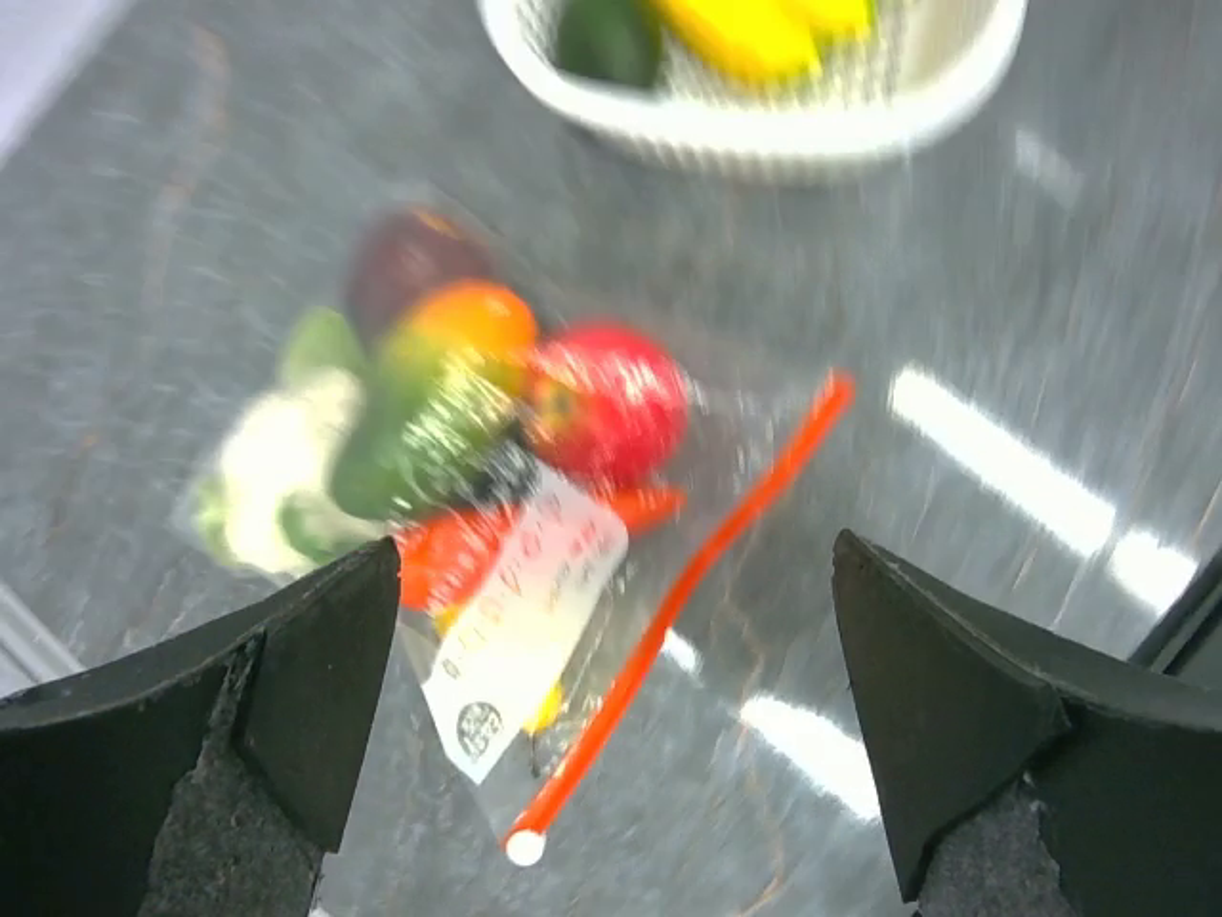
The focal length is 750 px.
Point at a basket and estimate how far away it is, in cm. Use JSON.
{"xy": [812, 123], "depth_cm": 32.9}
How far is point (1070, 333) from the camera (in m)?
0.392
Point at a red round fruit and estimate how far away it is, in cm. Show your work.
Location: (608, 392)
Endpoints: (527, 394), (687, 412)
Size in pixels = √((687 - 527)² + (412 - 394)²) = 161 px
True size ≈ 7.8 cm
Distance from the camera = focal length · true size / size in pixels = 750 · 7.8 / 161 = 36.3 cm
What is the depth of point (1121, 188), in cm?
39.5
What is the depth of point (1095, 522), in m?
0.382
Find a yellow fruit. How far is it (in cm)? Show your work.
Location: (749, 39)
Endpoints: (684, 42), (814, 42)
Size in pixels = 814 - 684 = 130 px
True size ≈ 7.0 cm
Distance from the camera = focal length · true size / size in pixels = 750 · 7.0 / 130 = 40.4 cm
